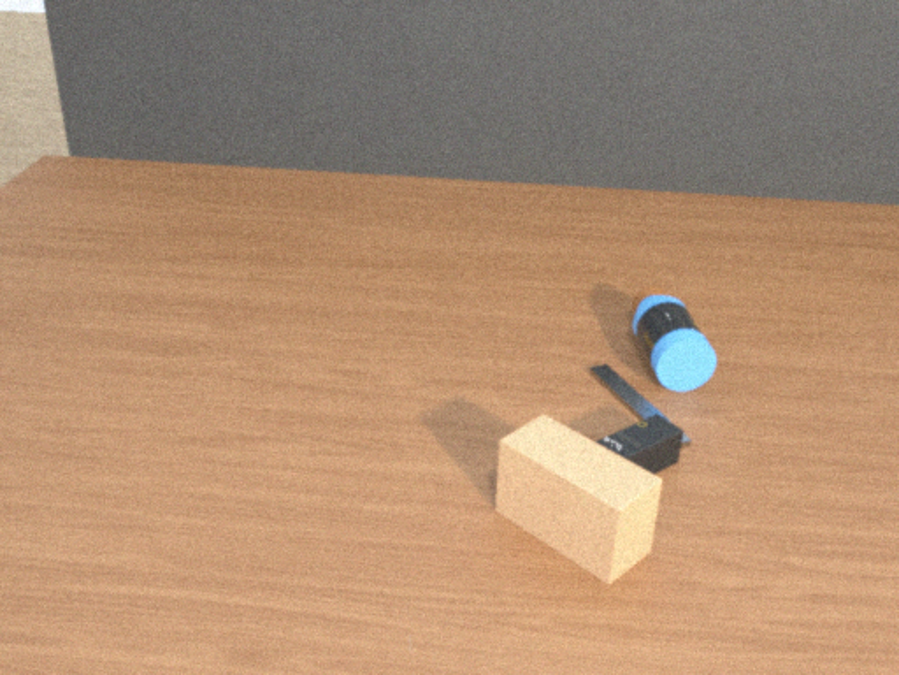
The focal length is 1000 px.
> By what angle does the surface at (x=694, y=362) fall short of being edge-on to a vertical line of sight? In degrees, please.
about 0 deg
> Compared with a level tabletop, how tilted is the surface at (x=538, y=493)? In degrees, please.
about 90 deg
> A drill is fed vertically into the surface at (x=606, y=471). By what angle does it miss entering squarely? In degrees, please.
about 0 deg
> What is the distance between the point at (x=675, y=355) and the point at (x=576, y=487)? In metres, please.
about 0.204 m
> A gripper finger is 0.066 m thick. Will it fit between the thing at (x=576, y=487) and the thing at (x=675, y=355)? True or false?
true
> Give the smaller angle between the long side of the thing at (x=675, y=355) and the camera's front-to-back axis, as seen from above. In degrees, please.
about 7 deg
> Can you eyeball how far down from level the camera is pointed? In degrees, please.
about 30 deg
